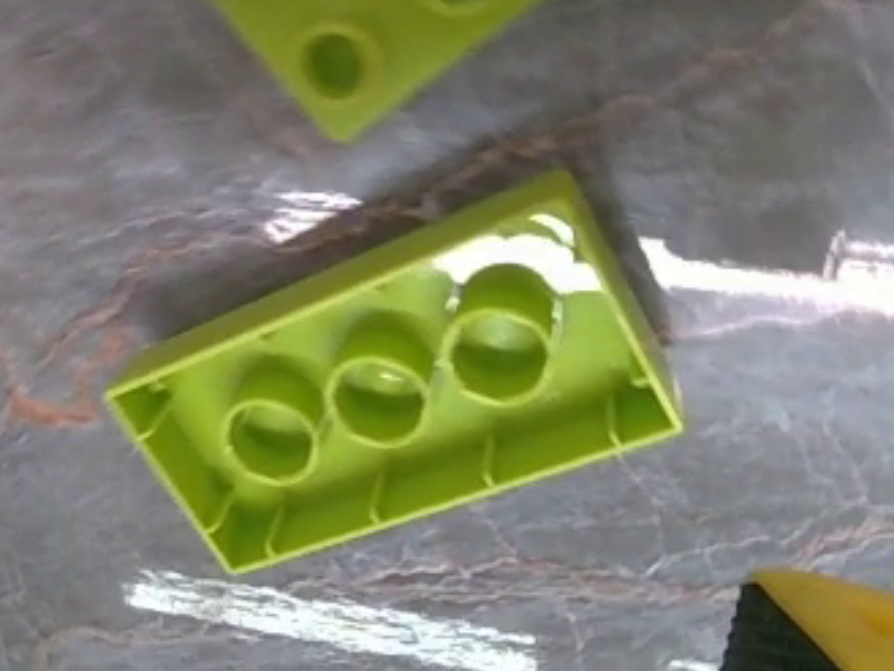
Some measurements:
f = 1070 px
Prompt: Does the TCP fall short of the light green lego at pixel x=476, y=359 after 1 inch along its heading?
Response: Yes.

Prompt: Identify whether the light green lego at pixel x=476, y=359 is left or right of the gripper in the image.
Response: Right.

